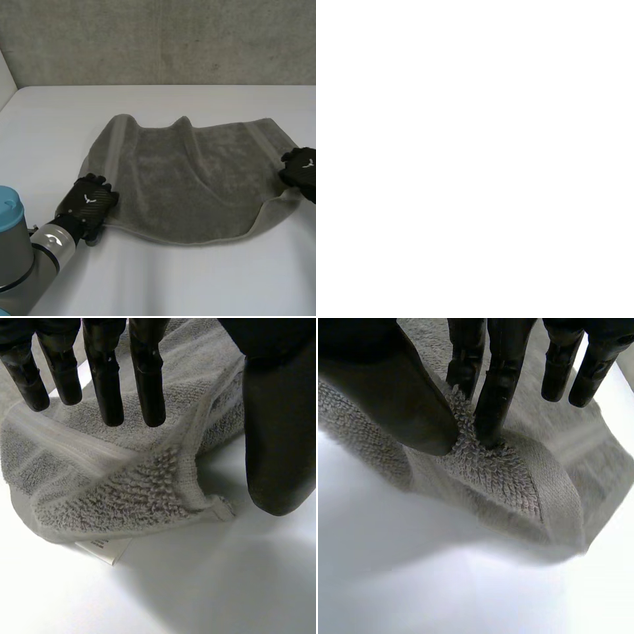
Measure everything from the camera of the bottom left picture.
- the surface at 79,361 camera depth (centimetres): 70.8
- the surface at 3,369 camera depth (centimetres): 59.6
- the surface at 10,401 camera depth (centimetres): 61.8
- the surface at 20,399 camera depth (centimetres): 63.1
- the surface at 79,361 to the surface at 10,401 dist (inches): 8.5
